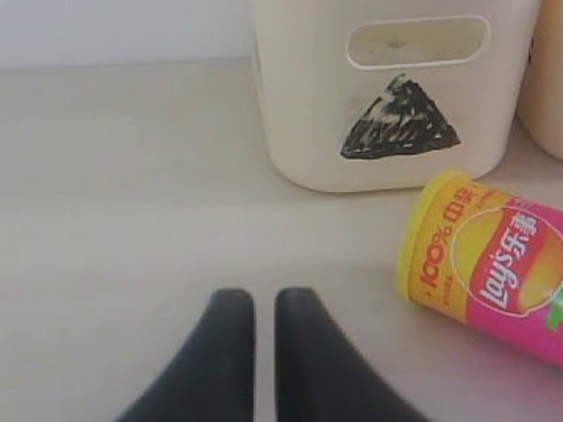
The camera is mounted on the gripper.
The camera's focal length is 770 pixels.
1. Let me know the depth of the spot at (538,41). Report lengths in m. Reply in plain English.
Looking through the camera, the spot at (538,41) is about 0.486 metres away.
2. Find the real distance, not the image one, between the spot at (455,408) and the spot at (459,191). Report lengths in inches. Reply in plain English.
The direct distance between the spot at (455,408) and the spot at (459,191) works out to 3.9 inches.
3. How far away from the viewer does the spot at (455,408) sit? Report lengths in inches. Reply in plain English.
The distance from the camera to the spot at (455,408) is 13.8 inches.
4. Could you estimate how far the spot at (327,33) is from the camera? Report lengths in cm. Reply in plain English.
The spot at (327,33) sits 41.5 centimetres from the camera.
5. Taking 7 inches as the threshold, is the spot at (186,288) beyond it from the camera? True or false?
true
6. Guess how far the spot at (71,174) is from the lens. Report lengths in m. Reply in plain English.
The z-distance from the camera to the spot at (71,174) is 0.522 metres.
